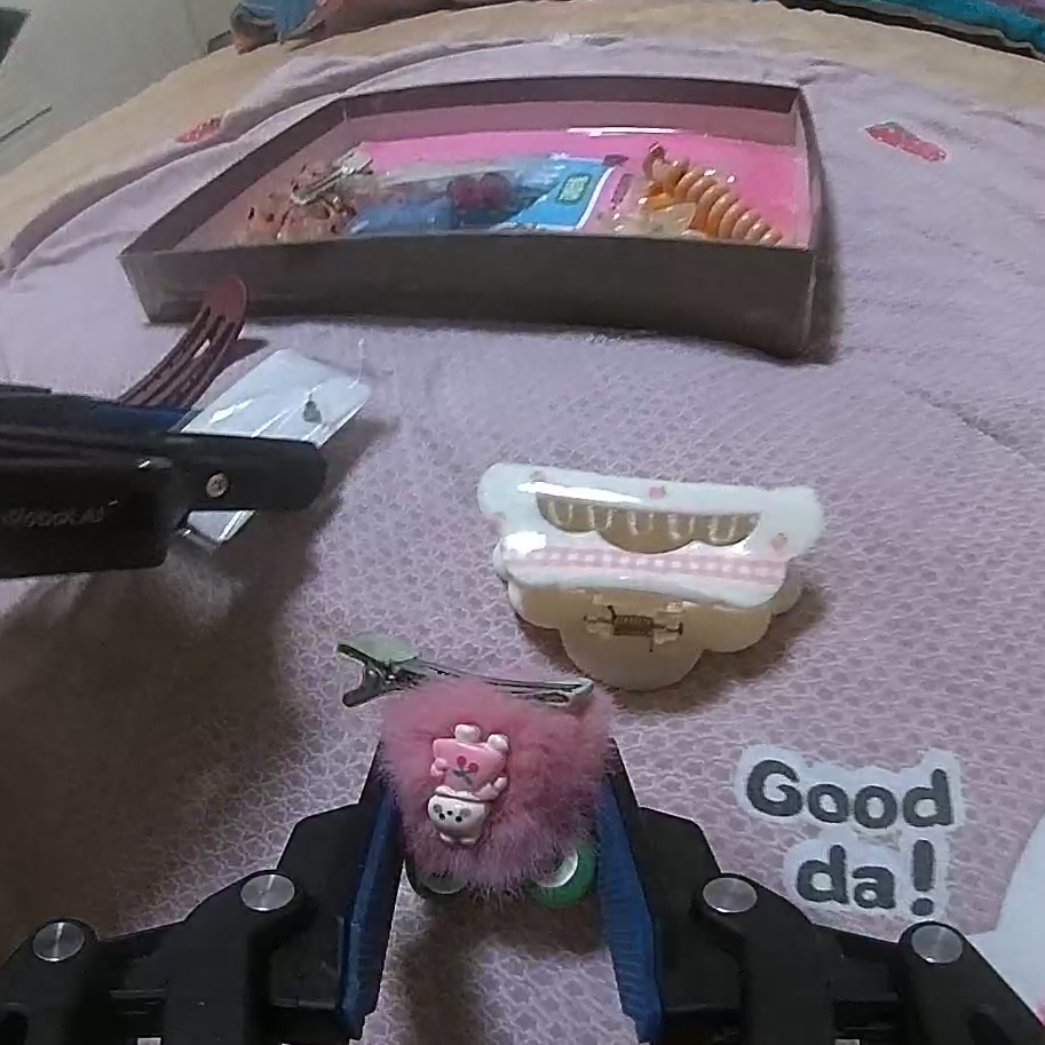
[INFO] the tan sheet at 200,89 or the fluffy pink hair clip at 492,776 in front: fluffy pink hair clip
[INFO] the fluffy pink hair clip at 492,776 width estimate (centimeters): 3.1
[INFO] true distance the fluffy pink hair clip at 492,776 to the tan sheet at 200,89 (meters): 1.317
